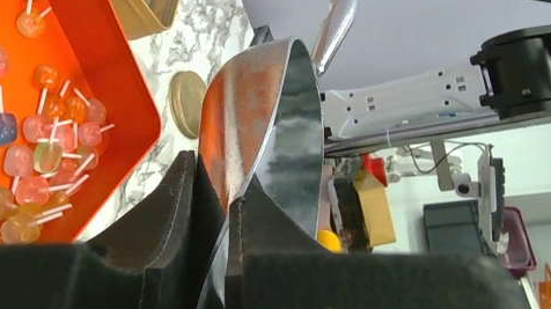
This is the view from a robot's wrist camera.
The lateral correction needed for the metal scoop located at (264, 118) is to the right.
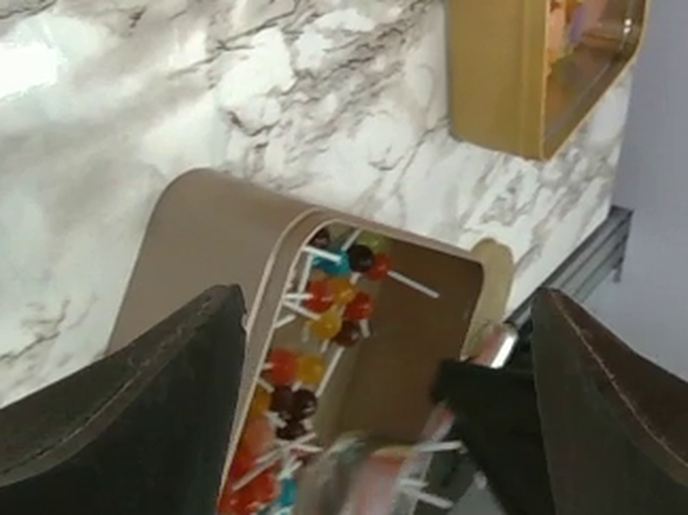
The lateral correction needed for the tray located at (192, 237) is to the left.
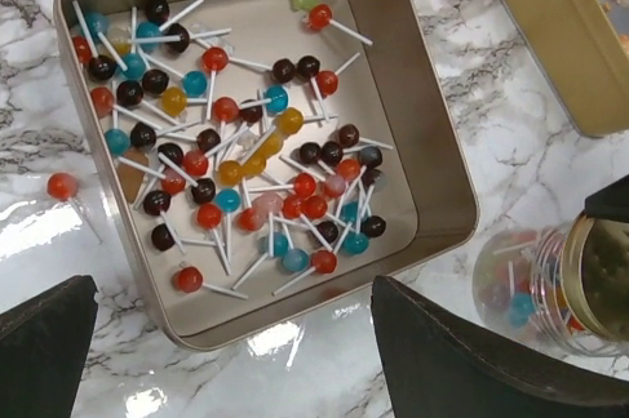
The lateral correction needed for the square gold tin located at (430, 156) is to the right.
